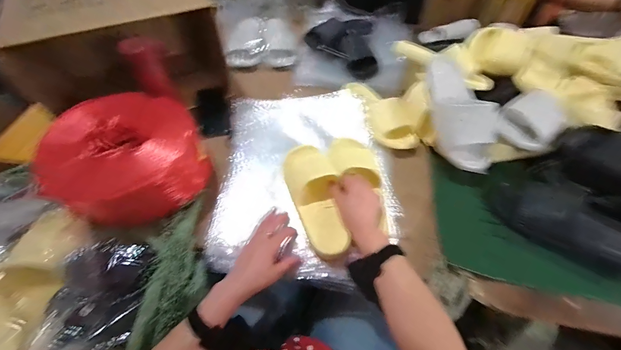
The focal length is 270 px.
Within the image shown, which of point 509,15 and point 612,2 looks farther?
point 509,15

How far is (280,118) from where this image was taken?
67.3 cm

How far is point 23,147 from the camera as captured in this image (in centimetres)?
74.1

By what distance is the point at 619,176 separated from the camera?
20.01 inches

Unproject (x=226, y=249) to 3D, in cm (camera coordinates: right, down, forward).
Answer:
(-16.1, 14.1, 51.1)

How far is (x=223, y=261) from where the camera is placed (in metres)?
0.506

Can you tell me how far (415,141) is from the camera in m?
0.652

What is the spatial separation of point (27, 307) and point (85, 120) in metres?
0.356

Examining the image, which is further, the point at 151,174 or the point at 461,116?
the point at 461,116

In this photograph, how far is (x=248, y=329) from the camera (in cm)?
54.0

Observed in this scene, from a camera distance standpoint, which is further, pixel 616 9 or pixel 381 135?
pixel 616 9

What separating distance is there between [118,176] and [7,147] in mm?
535

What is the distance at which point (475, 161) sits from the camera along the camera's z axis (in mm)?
564

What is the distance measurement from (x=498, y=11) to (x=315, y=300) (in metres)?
2.400

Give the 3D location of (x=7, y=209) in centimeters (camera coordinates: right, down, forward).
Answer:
(-61.7, 7.1, 54.6)

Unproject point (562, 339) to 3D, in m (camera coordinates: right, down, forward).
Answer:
(0.856, 0.558, 0.910)

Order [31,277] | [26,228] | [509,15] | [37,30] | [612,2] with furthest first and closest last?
[509,15] → [612,2] → [37,30] → [26,228] → [31,277]

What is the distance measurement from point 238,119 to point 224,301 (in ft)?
1.365

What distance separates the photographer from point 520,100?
0.587m

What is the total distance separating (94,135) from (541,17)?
1.706 metres

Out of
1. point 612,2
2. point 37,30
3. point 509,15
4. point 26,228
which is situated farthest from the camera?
point 509,15

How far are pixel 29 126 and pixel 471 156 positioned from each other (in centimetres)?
113.1

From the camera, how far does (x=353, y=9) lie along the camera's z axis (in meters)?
0.983
